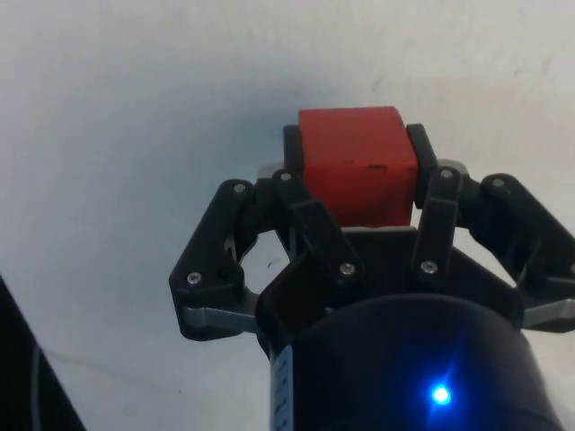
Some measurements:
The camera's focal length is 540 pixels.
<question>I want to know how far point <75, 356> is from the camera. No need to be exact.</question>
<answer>About 54cm from the camera.</answer>
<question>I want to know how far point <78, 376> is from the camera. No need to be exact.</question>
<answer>About 56cm from the camera.</answer>
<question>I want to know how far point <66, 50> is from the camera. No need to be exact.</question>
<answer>About 33cm from the camera.</answer>
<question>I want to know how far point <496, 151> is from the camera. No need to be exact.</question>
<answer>About 37cm from the camera.</answer>
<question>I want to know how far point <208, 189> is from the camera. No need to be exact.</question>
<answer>About 40cm from the camera.</answer>
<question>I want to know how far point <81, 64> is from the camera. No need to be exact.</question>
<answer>About 34cm from the camera.</answer>
